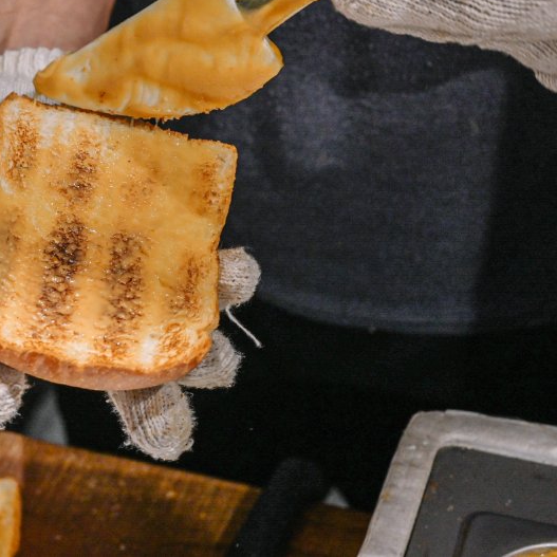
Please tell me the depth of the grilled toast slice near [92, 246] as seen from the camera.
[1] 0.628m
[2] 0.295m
[1] 0.628m

